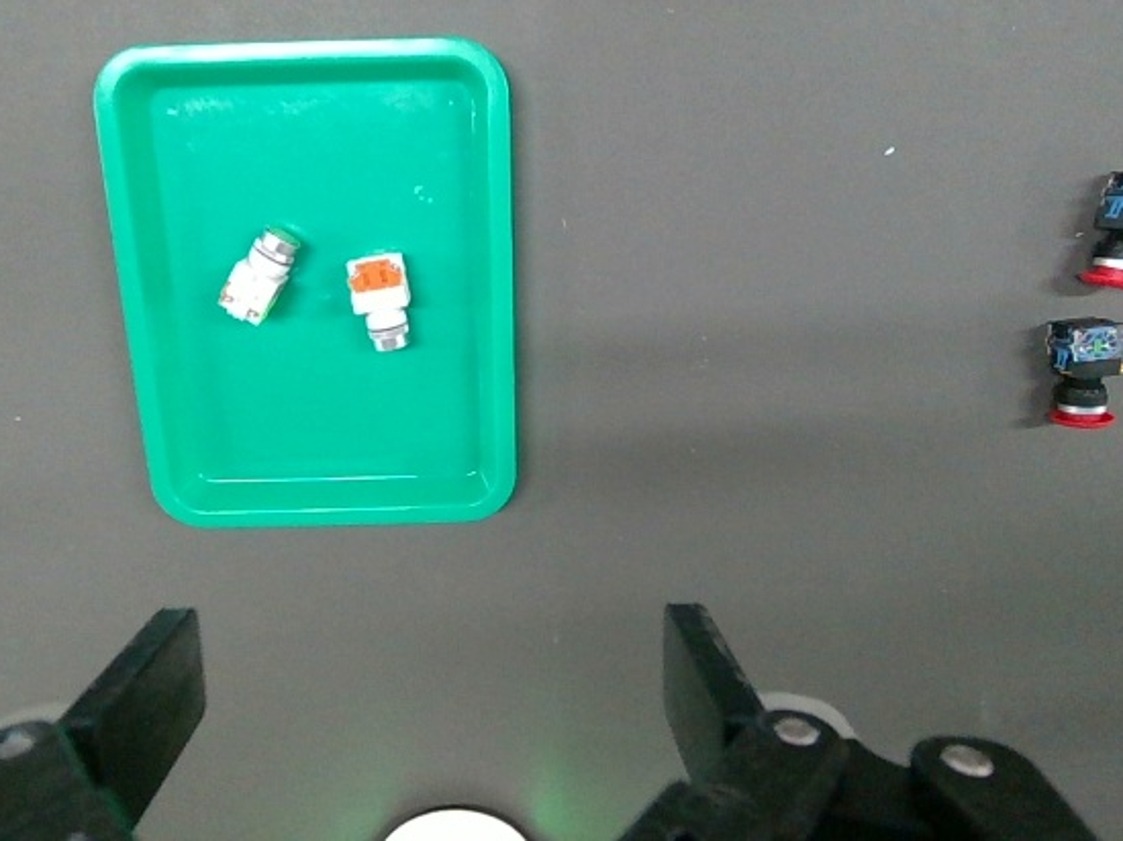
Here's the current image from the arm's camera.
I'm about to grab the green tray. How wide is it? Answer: 0.262 m
